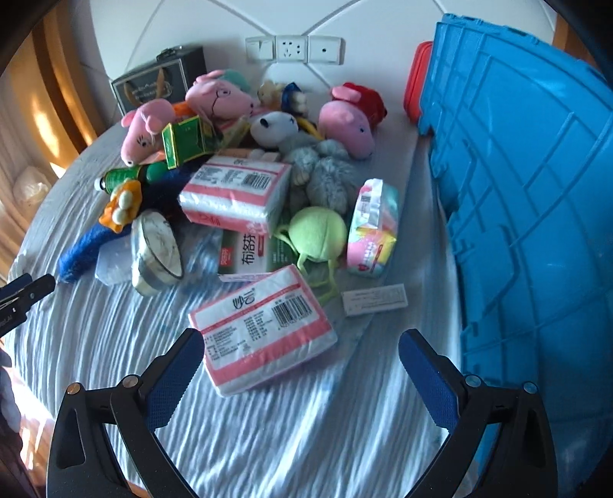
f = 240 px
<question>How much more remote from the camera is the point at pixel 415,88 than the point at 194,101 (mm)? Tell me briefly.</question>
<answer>by 95 millimeters</answer>
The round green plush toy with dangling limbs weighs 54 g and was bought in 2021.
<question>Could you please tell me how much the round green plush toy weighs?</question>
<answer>54 g</answer>
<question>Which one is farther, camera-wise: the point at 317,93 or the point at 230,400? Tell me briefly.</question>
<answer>The point at 317,93, I'd say.</answer>
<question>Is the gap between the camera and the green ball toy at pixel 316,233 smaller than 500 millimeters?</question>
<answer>Yes.</answer>
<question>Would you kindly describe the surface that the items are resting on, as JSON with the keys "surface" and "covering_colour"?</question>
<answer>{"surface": "table covered with a wrinkled cloth or sheet", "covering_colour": "silvery grey-blue"}</answer>
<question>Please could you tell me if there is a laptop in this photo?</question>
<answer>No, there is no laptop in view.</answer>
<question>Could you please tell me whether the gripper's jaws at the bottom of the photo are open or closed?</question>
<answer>Open</answer>
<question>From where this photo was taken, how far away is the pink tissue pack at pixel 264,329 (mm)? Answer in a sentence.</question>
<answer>I'd estimate 196 millimeters.</answer>
